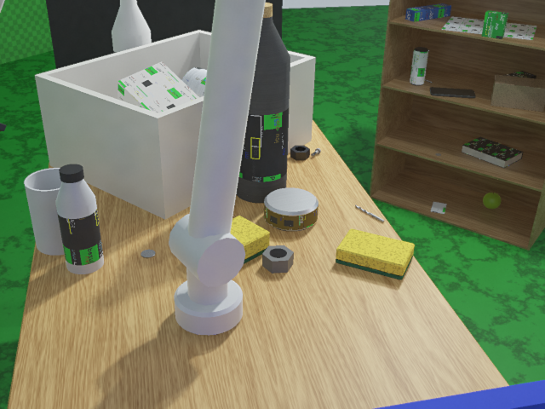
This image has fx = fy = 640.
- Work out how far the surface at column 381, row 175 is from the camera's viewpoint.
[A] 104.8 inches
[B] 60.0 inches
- A
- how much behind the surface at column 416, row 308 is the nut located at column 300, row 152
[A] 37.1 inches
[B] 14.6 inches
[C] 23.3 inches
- B
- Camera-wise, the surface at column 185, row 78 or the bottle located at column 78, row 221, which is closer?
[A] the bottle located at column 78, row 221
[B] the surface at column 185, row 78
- A
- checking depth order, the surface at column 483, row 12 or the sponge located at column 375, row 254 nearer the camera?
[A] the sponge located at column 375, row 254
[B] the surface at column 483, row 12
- A
